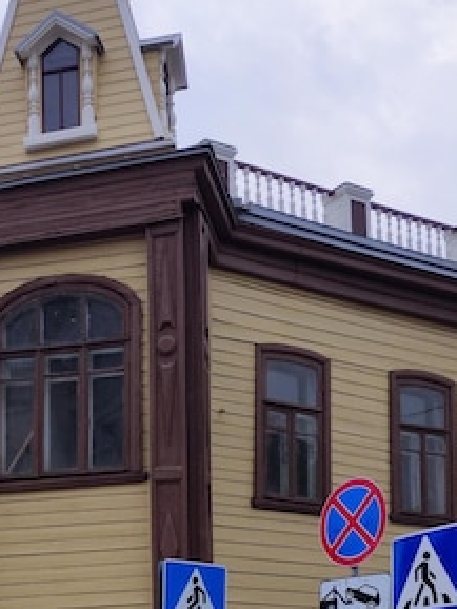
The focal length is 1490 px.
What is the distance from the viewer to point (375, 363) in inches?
707

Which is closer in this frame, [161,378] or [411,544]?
[411,544]

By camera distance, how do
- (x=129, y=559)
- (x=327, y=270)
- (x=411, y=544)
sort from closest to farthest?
(x=411, y=544) < (x=129, y=559) < (x=327, y=270)

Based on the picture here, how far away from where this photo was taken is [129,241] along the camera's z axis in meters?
15.7

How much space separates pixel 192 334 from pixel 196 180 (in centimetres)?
158

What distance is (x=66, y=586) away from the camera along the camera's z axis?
585 inches

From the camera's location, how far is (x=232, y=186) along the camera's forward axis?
56.3 ft

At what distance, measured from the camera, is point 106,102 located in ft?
54.5

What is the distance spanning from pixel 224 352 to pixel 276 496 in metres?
1.70

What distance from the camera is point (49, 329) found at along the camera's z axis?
15.8 metres

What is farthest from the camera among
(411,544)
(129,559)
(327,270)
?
(327,270)

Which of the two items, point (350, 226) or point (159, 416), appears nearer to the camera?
point (159, 416)

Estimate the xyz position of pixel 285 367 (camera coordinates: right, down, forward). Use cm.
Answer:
(65, 72, 1711)

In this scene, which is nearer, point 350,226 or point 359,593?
point 359,593

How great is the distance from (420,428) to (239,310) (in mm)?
3152

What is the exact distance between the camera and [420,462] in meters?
18.3

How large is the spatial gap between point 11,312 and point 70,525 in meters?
2.43

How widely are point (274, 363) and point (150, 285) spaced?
2.30 m

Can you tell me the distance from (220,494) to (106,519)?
150 centimetres

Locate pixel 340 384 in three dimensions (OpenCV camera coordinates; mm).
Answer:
(1303, 938, 17510)

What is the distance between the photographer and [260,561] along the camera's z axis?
16056mm

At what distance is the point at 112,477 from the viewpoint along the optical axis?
589 inches

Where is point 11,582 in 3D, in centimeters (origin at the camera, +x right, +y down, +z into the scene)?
(-222, 284, 1506)
